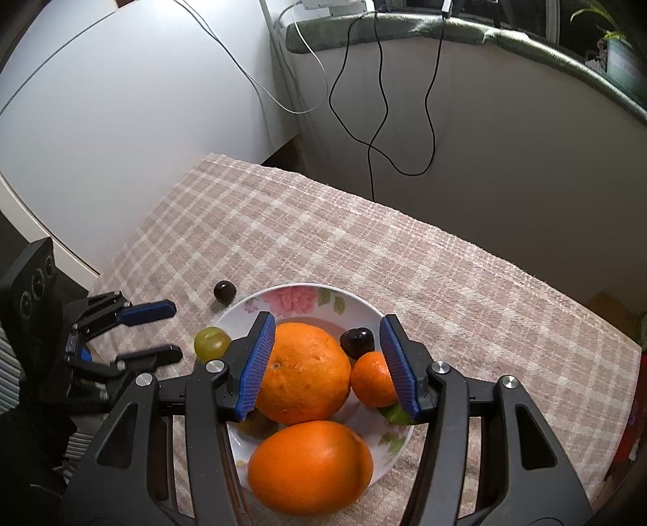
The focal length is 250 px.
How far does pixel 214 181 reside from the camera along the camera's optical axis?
37.2 centimetres

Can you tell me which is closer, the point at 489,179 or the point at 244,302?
the point at 244,302

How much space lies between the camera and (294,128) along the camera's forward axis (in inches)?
24.76

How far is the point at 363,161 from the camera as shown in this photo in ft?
1.921

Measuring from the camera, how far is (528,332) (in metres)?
0.163

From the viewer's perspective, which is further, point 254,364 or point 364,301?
point 364,301

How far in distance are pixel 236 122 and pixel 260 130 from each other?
0.249 ft

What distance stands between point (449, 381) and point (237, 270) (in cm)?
24.2

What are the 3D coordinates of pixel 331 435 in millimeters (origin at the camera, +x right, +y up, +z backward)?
(3, -93, -105)

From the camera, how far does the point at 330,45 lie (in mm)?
359

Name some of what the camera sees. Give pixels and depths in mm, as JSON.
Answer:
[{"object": "green fruit", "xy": [210, 342], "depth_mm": 164}, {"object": "flowered plate", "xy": [366, 313], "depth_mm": 180}, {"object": "dark cherry", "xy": [356, 342], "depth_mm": 159}]

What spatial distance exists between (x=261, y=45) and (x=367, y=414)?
2.205 ft

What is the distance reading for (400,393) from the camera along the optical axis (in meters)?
0.079

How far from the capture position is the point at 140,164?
1.129 feet

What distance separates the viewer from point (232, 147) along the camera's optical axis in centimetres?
50.3

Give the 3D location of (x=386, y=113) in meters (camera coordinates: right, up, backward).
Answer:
(0.122, 0.282, -0.426)

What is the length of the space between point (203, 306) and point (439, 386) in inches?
9.76

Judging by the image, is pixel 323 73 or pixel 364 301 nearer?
pixel 364 301
